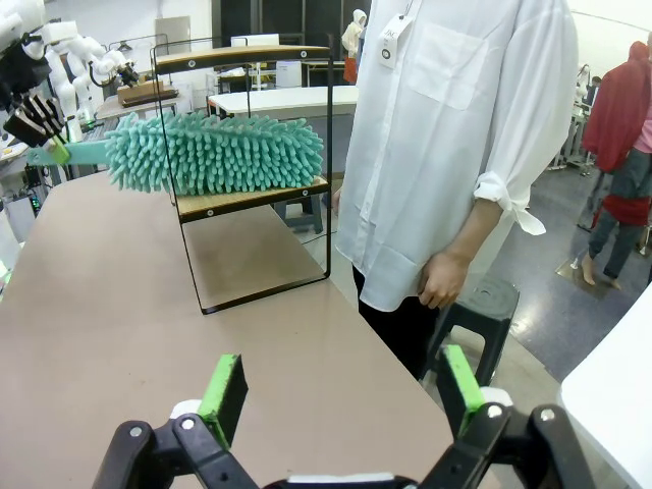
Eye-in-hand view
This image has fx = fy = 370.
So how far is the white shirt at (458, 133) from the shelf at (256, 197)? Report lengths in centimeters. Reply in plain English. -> The distance separating the white shirt at (458, 133) and the shelf at (256, 197) is roughly 29.7 cm.
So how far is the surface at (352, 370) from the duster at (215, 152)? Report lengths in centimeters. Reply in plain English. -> The distance separating the surface at (352, 370) and the duster at (215, 152) is roughly 32.1 cm.
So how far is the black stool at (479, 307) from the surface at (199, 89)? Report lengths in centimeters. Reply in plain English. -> The distance separating the black stool at (479, 307) and the surface at (199, 89) is roughly 487.4 cm.
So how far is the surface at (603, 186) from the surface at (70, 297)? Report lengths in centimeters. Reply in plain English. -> The distance separating the surface at (603, 186) and the surface at (70, 297) is roughly 312.7 cm.
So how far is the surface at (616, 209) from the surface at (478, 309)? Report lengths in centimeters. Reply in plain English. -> The distance separating the surface at (616, 209) and the surface at (478, 309) is roughly 125.0 cm.
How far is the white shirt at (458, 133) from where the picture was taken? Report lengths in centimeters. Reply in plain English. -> From where the picture was taken, the white shirt at (458, 133) is about 48.2 cm away.
